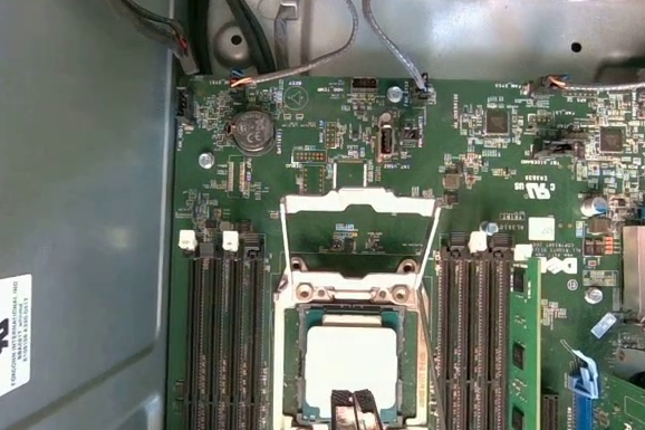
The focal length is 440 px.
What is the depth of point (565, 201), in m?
0.220
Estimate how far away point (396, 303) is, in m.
0.212
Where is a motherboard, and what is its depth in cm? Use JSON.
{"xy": [337, 131], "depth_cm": 22.3}
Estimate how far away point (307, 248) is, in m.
0.220
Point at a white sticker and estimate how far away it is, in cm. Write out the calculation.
Pixel: (6, 337)
Edge pixels: (6, 394), (8, 279)
Size in pixels = sqrt((8 - 6)^2 + (394 - 279)^2) = 115 px
Actual size ≈ 3.0 cm
Depth = focal length * actual size / size in pixels = 440 * 3.0 / 115 = 11.5 cm
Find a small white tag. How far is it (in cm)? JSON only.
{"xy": [541, 229], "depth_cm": 22.0}
